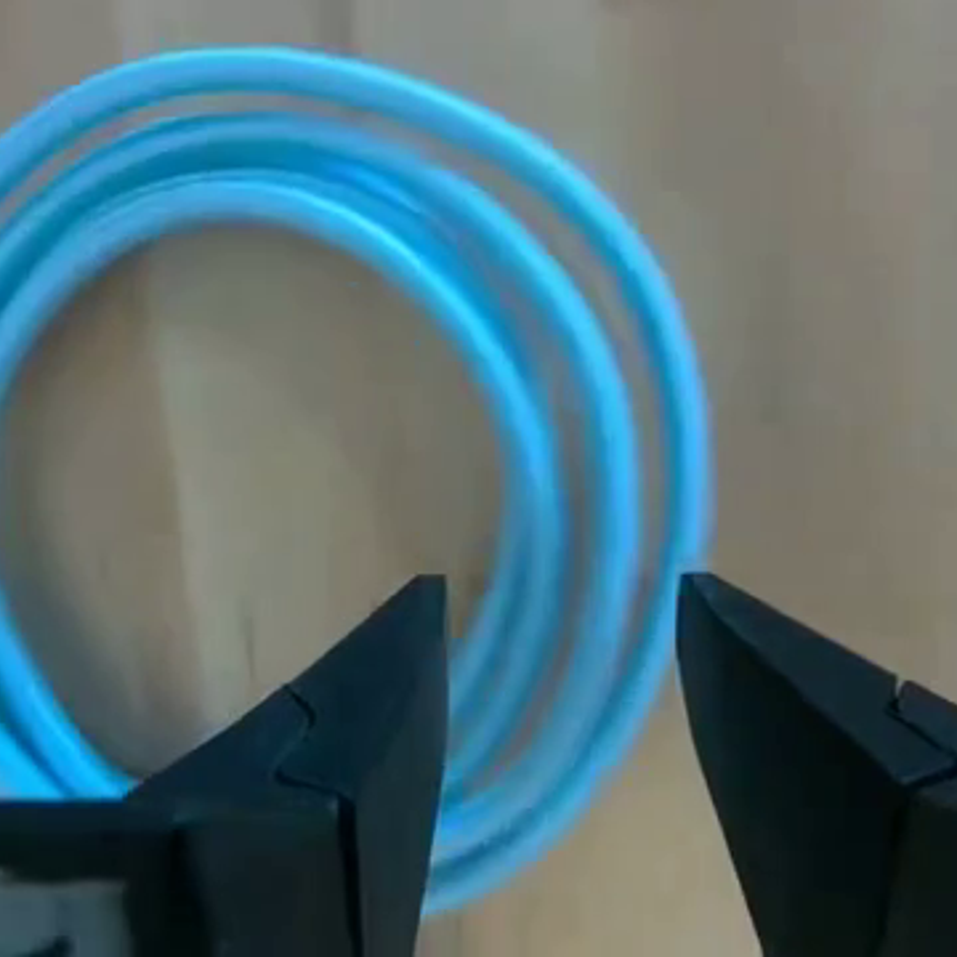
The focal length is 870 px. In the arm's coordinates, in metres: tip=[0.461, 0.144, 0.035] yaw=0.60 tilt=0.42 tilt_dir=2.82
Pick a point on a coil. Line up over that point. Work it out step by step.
Coil: pixel (681, 389)
Going straight down, the gripper lands at: (619, 581)
Offset right in the picture ≈ 0.010 m
Offset up in the picture ≈ 0.032 m
Picture right, in the arm's axes = (cos(yaw), sin(yaw)) = (cos(0.60), sin(0.60)) = (0.825, 0.565)
Picture up, in the arm's axes = (-sin(yaw), cos(yaw)) = (-0.565, 0.825)
Move = offset right * picture right + offset up * picture up = 0.010 * (0.825, 0.565) + 0.032 * (-0.565, 0.825) = (-0.010, 0.032) m
New position = tip + move = (0.461, 0.144) + (-0.010, 0.032) = (0.451, 0.176) m
Distance to move = sqrt((-0.010)^2 + 0.032^2) = 0.034 m
Lined up already (within 0.02 m)? 0.034 >= 0.02, so no
